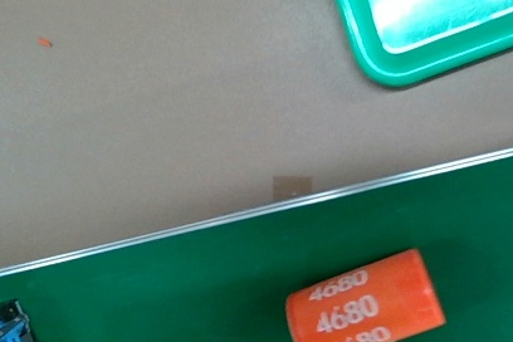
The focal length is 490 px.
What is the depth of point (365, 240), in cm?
29.5
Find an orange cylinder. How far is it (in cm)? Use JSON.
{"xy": [379, 304], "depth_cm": 20.2}
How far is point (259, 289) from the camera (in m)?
0.308
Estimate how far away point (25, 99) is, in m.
0.367
